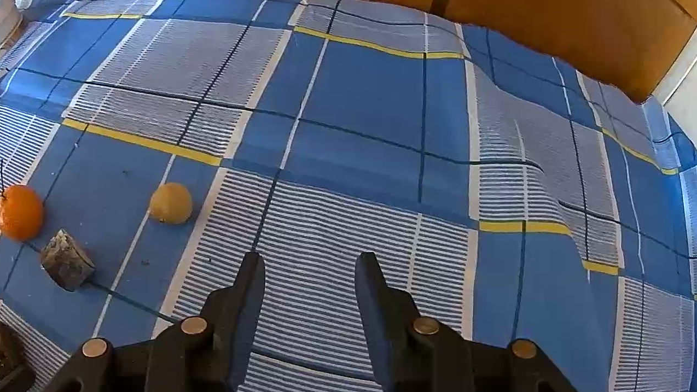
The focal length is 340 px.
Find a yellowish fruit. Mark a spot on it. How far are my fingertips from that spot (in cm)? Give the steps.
Where the fingertips would meet: at (311, 264), depth: about 12.9 cm
Yellowish fruit: at (172, 200), depth: about 18.9 cm
Ahead = object depth - fingertip depth = 18.9 - 12.9 = 6.0 cm
Right of the fingertips: about -8.3 cm
Down from the fingertips: about -1.9 cm
Total distance = sqrt(ahead^2 + right^2 + down^2) = sqrt(6.0^2 + (-8.3)^2 + (-1.9)^2) = 10.4 cm
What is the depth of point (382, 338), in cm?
7.5
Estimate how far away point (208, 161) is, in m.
0.226
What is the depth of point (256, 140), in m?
0.235
